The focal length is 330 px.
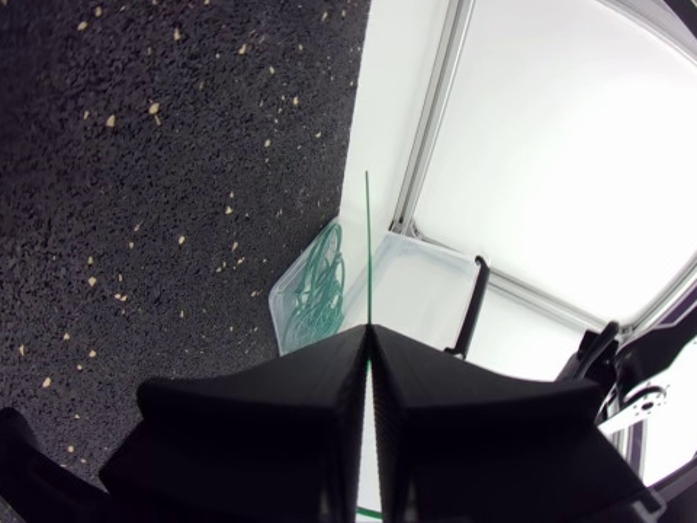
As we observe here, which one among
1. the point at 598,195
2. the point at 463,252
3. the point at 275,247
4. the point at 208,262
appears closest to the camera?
the point at 208,262

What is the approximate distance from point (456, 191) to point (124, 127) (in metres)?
0.711

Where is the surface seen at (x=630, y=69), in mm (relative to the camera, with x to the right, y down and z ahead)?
(502, -342, 348)

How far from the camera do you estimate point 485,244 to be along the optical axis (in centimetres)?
76.9

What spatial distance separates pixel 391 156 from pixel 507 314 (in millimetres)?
506

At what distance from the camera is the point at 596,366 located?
215mm

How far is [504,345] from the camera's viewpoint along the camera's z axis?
0.703 meters

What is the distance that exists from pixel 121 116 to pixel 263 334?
0.272 m

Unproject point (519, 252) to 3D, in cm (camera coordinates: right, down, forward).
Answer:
(41.6, -2.0, 73.3)

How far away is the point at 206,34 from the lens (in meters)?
0.112

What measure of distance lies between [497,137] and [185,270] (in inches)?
24.64

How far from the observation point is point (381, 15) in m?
0.273

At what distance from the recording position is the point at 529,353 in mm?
689

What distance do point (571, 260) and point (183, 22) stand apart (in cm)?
83.6

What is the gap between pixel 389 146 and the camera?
0.510 meters

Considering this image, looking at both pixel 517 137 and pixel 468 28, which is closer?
pixel 468 28

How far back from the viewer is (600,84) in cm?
40.5

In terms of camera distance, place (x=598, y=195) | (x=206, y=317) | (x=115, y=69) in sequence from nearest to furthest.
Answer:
1. (x=115, y=69)
2. (x=206, y=317)
3. (x=598, y=195)

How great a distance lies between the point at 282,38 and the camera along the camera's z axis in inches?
6.17

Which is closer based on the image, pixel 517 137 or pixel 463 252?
pixel 517 137

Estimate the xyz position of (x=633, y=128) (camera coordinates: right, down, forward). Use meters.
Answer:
(0.540, -0.248, 0.413)

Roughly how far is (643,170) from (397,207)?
0.586 m

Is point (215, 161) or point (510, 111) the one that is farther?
point (510, 111)
